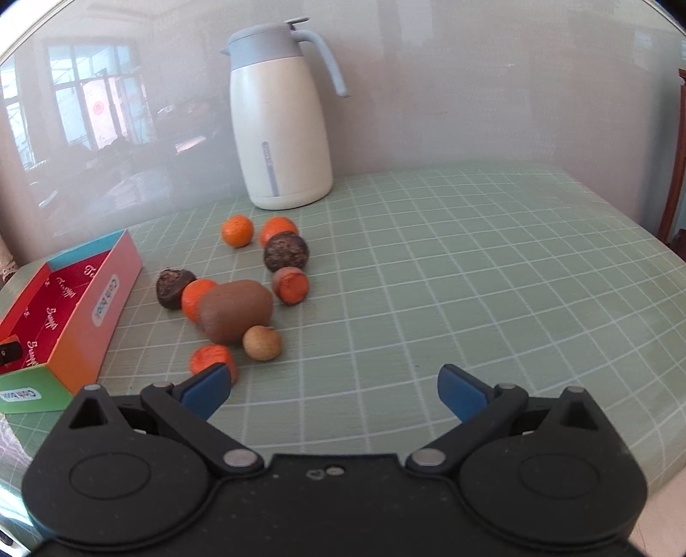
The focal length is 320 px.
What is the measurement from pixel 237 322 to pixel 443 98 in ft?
1.64

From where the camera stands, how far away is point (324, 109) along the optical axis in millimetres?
467

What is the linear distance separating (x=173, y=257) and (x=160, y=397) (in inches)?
14.09

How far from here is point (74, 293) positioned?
1.141ft

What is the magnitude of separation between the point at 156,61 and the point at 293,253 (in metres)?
0.46

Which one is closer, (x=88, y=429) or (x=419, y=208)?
(x=88, y=429)

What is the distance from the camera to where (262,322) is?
0.773ft

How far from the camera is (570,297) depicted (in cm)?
22.6

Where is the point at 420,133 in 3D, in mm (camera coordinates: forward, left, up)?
(497, -148, 276)

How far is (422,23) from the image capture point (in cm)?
37.7

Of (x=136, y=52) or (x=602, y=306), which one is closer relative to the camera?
(x=602, y=306)

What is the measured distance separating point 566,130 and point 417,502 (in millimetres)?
744

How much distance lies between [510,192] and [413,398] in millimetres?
373

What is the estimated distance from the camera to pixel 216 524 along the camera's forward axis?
38mm

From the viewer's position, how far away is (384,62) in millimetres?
423

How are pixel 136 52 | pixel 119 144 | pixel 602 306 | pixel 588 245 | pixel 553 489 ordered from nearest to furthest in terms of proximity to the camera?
pixel 553 489 < pixel 602 306 < pixel 588 245 < pixel 136 52 < pixel 119 144

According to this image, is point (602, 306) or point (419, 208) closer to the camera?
point (602, 306)

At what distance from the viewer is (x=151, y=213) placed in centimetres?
54.5

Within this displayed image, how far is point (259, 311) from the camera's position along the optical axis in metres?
0.23

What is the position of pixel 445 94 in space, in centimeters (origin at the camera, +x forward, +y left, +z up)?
(45.5, -19.0, 34.1)

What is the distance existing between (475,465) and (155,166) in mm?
630

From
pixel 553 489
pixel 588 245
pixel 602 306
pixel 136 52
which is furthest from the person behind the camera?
pixel 136 52

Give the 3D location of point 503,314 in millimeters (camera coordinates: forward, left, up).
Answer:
(229, -134, -18)
